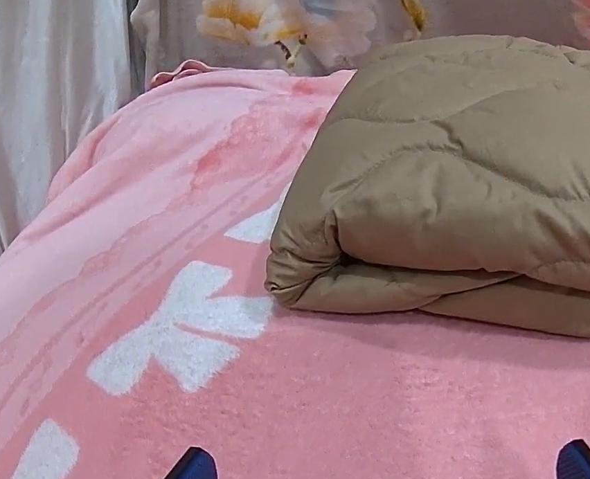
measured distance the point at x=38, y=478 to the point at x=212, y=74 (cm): 59.2
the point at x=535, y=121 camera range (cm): 17.7
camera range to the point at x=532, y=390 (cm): 15.2
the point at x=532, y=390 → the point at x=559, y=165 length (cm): 9.9
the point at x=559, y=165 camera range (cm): 15.3
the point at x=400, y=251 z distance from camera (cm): 18.4
